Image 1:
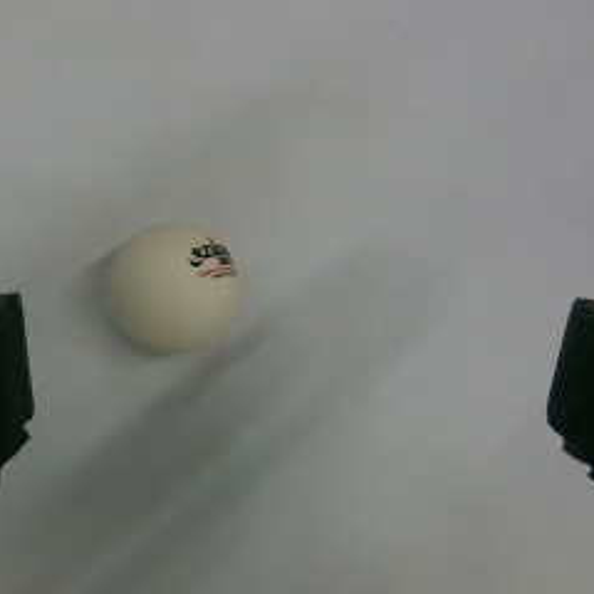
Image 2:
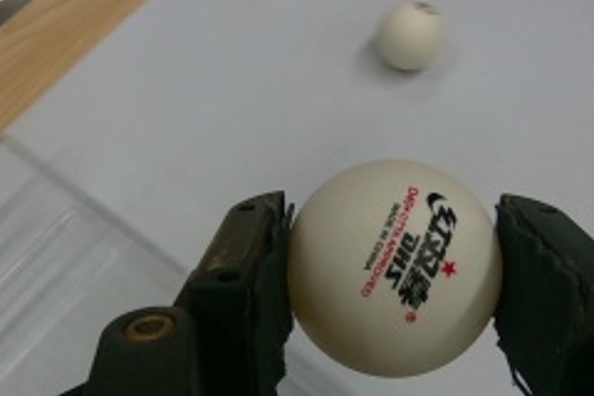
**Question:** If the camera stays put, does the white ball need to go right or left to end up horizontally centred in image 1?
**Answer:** Right.

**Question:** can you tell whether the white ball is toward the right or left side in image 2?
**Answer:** Right.

